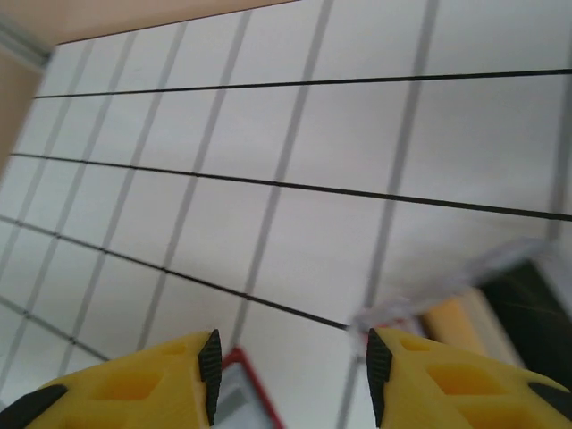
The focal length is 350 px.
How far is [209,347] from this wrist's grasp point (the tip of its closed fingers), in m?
0.022

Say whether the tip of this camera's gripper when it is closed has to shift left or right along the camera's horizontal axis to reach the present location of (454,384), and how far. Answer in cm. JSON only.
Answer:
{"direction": "right", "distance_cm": 3.1}

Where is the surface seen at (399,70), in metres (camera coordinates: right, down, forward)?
(0.093, -0.121, 0.287)

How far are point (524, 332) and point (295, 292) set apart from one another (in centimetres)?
15.6

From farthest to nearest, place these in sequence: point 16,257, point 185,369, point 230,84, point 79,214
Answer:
point 16,257
point 79,214
point 230,84
point 185,369

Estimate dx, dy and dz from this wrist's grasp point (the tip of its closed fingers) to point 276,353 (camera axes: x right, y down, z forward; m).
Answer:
(-0.009, 0.069, 0.176)

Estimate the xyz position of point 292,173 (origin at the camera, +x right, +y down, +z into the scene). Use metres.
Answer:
(0.006, -0.039, 0.307)

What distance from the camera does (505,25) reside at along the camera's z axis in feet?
0.843

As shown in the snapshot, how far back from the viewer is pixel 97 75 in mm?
501

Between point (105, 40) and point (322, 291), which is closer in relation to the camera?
point (322, 291)

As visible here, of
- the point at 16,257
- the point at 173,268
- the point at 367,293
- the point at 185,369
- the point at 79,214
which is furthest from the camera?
the point at 16,257

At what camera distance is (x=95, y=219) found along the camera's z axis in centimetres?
41.5

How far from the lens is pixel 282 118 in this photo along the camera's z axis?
12.92 inches

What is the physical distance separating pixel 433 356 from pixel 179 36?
47.5cm

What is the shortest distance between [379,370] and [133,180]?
38.2 cm

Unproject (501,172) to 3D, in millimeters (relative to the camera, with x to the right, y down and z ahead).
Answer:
(144, -31, 233)

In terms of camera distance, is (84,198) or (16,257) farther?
(16,257)

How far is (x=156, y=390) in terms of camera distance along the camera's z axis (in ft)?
0.202

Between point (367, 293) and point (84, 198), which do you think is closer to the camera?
point (367, 293)

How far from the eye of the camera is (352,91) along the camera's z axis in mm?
302

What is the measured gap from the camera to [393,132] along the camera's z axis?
0.903 feet

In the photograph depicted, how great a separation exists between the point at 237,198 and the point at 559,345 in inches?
9.90

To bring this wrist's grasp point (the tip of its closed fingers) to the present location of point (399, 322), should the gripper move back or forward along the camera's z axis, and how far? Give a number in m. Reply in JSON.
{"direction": "forward", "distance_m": 0.095}

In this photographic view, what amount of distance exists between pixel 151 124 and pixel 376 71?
26.4 centimetres

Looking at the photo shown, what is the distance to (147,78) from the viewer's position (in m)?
0.444

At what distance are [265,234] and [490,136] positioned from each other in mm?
184

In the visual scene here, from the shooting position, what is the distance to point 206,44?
0.408 metres
